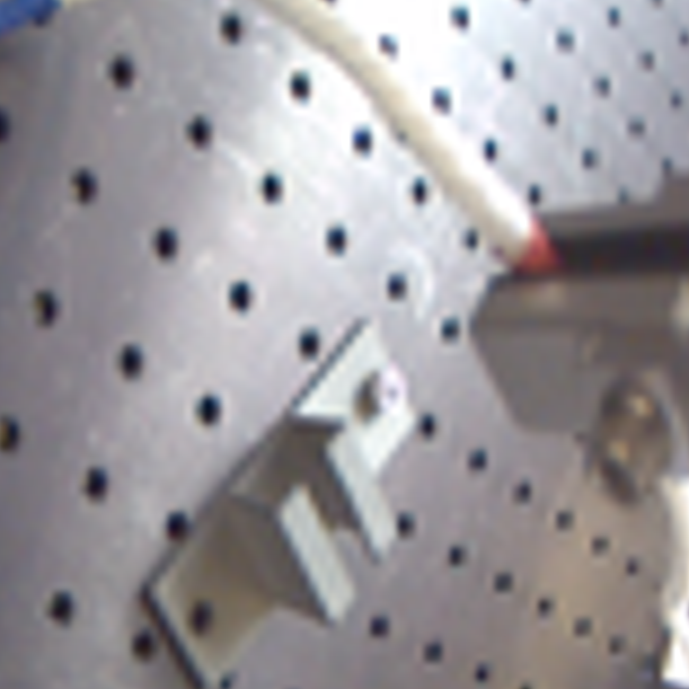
does point (313, 472) exceed 10 cm in distance from the camera
Write 1 for yes and 0 for no.
Answer:
1
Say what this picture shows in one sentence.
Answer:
A blurry close-up shows a bent metal bracket on a silvery surface dotted with holes, with a pale cable-like strand and a grey metal part nearby.
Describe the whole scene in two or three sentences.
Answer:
A grey metal surface with rows of small dark holes fills most of the view, and a bent, shiny metal bracket with slots sits near the lower middle. A pale, cable-like strand with a red end runs from the top towards a darker grey metal part at the right. A bit of blue shows in the top left corner, and the image is quite blurry.
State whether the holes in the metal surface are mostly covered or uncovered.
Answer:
Mostly uncovered
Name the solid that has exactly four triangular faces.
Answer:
A tetrahedron
Estimate, in the real 3D scene, the distance from point (649, 83) to the fixture at pixel (295, 516). Report lengths in centimeters. Leave out the unit.
Answer:
22
From where this photo was taken, how far away is point (189, 322) in centimeters? Leave out the unit.
Answer:
23
